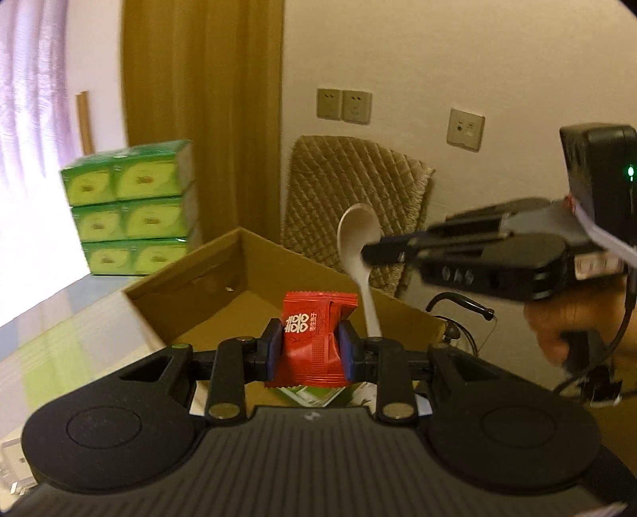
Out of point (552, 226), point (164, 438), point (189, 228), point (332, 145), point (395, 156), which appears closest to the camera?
point (164, 438)

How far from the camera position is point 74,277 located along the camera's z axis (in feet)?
1.748

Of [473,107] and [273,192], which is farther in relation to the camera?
[273,192]

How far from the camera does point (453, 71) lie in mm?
528

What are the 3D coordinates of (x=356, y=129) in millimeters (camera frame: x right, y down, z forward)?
(118, -334, 741)

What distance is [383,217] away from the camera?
72.6 centimetres

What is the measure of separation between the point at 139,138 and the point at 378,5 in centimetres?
65.3

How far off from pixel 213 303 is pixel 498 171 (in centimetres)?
65.8

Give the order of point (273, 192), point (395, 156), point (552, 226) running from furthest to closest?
point (273, 192)
point (395, 156)
point (552, 226)

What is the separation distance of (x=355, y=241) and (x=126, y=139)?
561 millimetres

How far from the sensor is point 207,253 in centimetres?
40.8

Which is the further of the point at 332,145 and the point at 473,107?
the point at 332,145

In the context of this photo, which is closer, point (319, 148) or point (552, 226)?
point (552, 226)

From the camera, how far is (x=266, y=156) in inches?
34.70

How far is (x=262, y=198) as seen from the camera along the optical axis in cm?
94.5

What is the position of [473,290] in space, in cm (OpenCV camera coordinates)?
(7.9, 1.7, 13.1)

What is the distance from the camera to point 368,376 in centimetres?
10.5

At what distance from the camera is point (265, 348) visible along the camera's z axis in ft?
0.373

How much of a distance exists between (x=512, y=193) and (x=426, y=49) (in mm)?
394

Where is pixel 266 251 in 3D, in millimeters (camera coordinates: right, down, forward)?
(-67, -5, 434)

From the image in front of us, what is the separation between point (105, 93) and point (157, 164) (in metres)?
0.349

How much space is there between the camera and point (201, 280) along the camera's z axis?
1.361 feet

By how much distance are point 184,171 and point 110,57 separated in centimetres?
36.7
